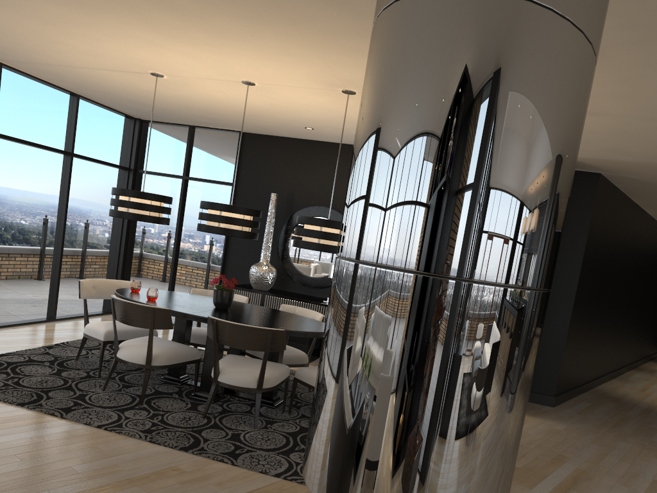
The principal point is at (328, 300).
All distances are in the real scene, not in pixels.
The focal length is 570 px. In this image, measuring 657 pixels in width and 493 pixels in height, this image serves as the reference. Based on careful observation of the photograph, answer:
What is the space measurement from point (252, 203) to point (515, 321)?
255 inches

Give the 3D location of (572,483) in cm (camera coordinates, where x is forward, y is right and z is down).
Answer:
(430, 185, 138)

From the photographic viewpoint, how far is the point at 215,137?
7573mm

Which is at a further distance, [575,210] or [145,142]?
[145,142]

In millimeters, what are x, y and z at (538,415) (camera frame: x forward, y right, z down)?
(6183, 2294, 1246)

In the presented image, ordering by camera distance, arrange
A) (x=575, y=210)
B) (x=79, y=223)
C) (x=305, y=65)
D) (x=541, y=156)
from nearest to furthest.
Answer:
(x=541, y=156) < (x=305, y=65) < (x=575, y=210) < (x=79, y=223)

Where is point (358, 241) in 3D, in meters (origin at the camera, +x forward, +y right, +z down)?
(1.33, 0.07, -0.14)

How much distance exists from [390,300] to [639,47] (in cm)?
255

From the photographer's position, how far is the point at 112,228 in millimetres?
7779

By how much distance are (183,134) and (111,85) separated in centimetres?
183

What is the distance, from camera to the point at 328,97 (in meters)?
4.95

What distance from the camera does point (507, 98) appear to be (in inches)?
46.9

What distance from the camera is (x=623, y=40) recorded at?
2845mm

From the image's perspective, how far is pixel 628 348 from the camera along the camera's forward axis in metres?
10.0

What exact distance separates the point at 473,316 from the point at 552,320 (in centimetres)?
582

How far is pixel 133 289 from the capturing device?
5169 mm

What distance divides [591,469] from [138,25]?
4.81m

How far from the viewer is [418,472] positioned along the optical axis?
127cm

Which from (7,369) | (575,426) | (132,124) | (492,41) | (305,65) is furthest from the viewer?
(132,124)

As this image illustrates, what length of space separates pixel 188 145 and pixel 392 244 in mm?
6973

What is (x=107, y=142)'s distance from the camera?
7.37m

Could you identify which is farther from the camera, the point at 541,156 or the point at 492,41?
the point at 541,156

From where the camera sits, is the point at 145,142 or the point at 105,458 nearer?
the point at 105,458
